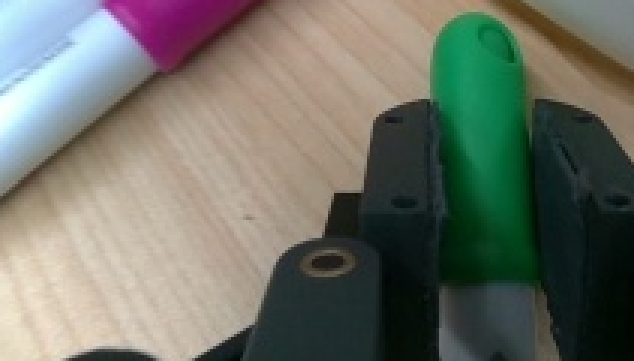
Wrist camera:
**Question:** the camera and the surface at (515, 197) less than 20 cm apart?
**Answer:** Yes.

**Question:** Report the depth value at the green marker at (479, 154). I need it in centimeters. Digits only.
**Answer:** 8.8

**Question:** Estimate the true distance between the surface at (515, 197) and the green marker at (479, 154). I need it in centimeters. Digits only.
**Answer:** 0.8

